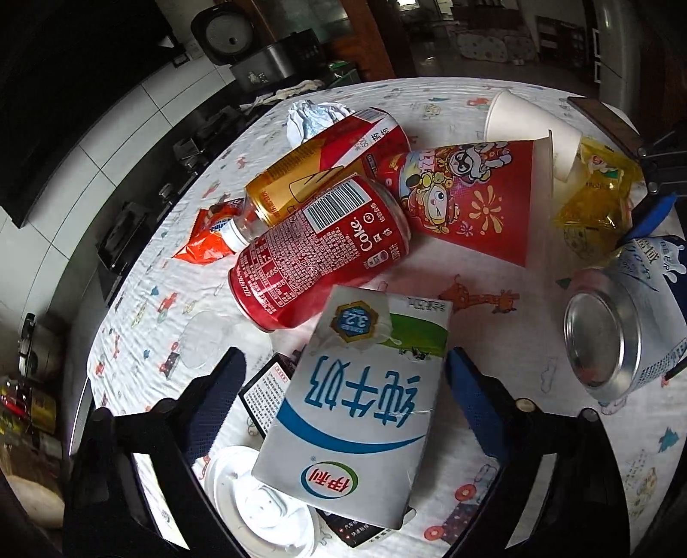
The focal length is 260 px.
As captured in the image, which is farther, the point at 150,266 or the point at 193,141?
the point at 193,141

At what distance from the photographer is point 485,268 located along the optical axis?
0.162 metres

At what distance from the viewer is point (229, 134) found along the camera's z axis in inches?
27.64

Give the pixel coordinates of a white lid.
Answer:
[262,502]

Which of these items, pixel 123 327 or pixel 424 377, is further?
pixel 123 327

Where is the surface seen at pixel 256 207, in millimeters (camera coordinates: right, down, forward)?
(-72, -55, 197)

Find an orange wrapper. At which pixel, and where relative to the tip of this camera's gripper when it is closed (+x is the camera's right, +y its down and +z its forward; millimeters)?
(211, 240), offset (-142, -74, 121)

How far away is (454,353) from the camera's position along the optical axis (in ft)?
0.343

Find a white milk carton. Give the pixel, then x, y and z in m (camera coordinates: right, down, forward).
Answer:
[356, 407], at (0.004, 0.052, 0.097)

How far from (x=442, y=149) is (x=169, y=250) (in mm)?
402

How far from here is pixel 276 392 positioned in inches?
5.79

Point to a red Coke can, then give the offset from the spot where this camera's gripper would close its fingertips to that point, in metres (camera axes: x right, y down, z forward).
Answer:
(317,262), offset (-0.015, -0.043, 0.014)

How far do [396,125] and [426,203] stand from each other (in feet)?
0.304

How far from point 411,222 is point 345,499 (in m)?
0.155

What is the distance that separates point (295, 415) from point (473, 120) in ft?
1.123

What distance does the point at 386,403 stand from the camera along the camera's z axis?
96mm

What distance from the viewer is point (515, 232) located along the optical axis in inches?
4.33

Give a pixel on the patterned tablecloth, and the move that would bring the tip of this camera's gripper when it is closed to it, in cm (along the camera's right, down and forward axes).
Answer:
[493, 274], offset (9.9, -3.6, 2.7)

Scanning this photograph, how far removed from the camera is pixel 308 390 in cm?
10.4

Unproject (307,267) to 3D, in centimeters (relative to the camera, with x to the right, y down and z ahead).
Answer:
(-2.1, -0.5, 14.4)

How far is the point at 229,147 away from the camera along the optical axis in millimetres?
507

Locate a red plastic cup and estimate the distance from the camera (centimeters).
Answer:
[467, 193], 12.3 centimeters

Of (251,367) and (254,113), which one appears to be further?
(254,113)
